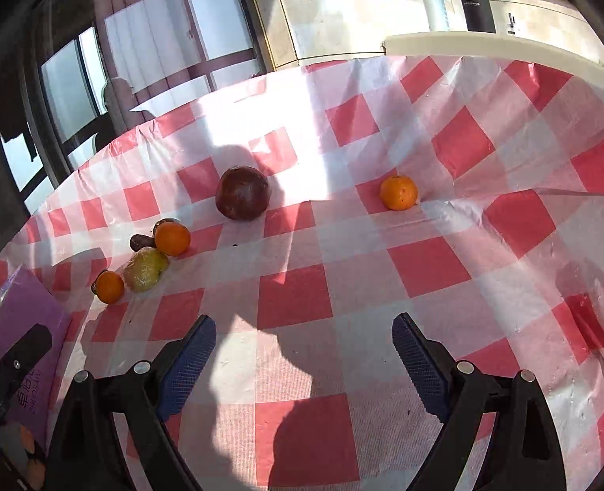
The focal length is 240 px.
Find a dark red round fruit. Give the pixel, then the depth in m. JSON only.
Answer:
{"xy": [243, 192], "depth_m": 0.255}

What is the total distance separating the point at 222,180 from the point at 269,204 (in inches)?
2.73

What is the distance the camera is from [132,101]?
130.1 cm

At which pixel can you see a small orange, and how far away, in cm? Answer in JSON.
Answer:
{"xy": [399, 192], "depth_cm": 22.2}

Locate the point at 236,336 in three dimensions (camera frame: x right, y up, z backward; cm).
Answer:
(-4.9, -6.8, -16.7)

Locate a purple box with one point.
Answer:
(27,308)

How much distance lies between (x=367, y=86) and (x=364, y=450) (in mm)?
349

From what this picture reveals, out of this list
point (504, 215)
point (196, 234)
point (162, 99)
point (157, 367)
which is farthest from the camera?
point (162, 99)

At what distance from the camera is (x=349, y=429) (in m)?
0.10

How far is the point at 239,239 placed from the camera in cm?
26.3

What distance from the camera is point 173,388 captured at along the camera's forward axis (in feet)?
0.21

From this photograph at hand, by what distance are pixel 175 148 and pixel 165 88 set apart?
182.0 cm

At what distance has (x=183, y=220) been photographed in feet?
1.07

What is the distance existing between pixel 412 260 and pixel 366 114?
0.631 feet

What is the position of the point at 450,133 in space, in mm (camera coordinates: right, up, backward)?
(143, 110, -185)

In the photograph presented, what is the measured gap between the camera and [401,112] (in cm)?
23.5

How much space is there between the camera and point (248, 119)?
276 millimetres

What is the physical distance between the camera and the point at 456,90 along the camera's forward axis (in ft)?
0.54

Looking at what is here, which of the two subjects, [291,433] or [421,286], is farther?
[421,286]

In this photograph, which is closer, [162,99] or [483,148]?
[483,148]
